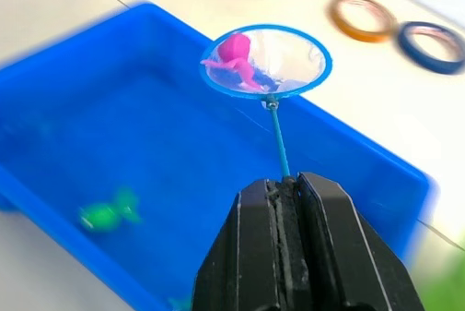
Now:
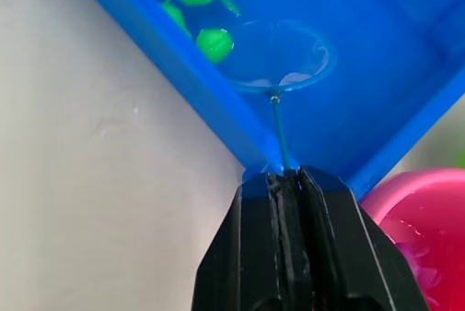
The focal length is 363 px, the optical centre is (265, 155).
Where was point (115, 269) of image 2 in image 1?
out of view
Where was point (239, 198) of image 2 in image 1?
on the gripper
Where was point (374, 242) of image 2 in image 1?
on the gripper
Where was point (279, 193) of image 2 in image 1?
on the gripper
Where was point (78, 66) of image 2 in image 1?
[34, 284]
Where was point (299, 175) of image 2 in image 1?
on the gripper
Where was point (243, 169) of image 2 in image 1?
out of view
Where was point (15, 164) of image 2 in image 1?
out of view
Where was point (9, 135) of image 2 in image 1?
out of view
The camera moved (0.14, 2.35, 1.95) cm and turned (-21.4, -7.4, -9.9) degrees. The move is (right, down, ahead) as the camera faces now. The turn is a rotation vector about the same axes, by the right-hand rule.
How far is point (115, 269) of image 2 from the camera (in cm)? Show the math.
Match in image 1: out of view, so can't triangulate
Depth ≈ 19.2 cm
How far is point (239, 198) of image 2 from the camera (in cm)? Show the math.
Match in image 1: it moves with the camera, so can't triangulate
Depth ≈ 7.5 cm
